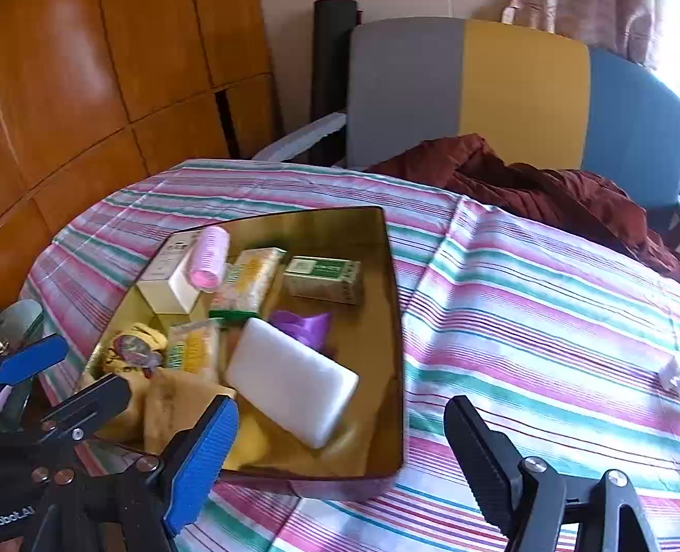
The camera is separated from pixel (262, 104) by 49.6 in.
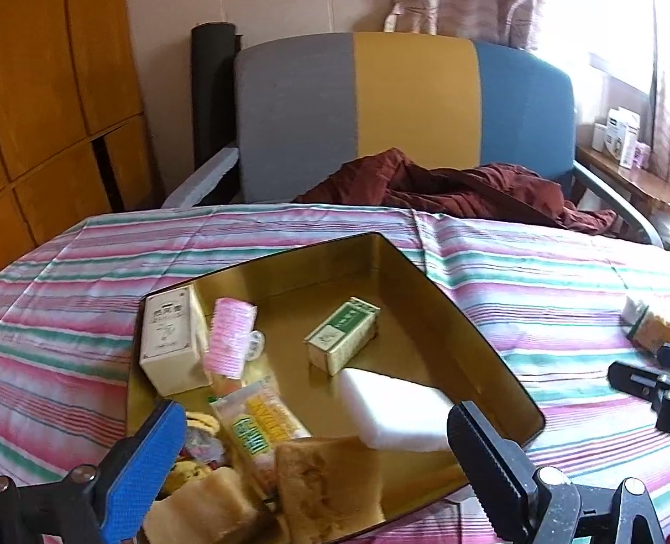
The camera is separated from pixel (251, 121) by 38.5 in.
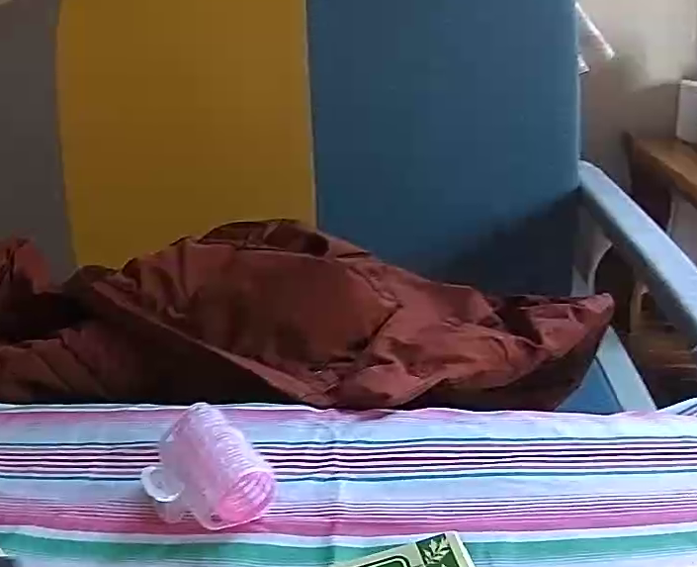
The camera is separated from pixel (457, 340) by 18.6 in.
